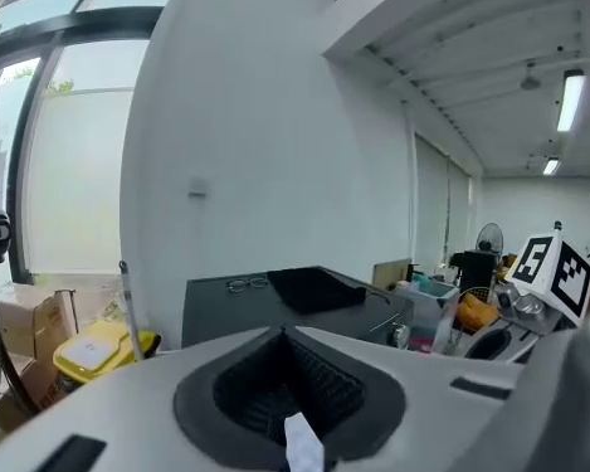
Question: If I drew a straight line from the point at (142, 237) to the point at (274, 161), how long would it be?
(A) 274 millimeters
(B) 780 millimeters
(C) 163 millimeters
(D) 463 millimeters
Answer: (B) 780 millimeters

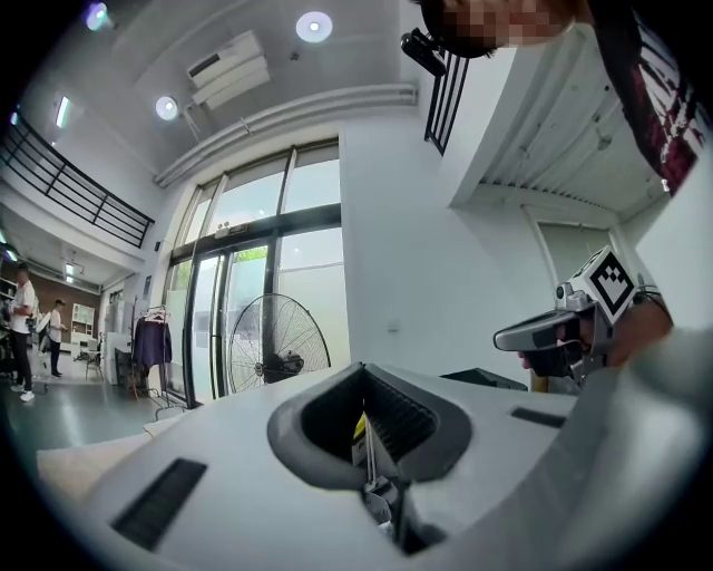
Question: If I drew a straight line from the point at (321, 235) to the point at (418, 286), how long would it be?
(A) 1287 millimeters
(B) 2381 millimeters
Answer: (A) 1287 millimeters

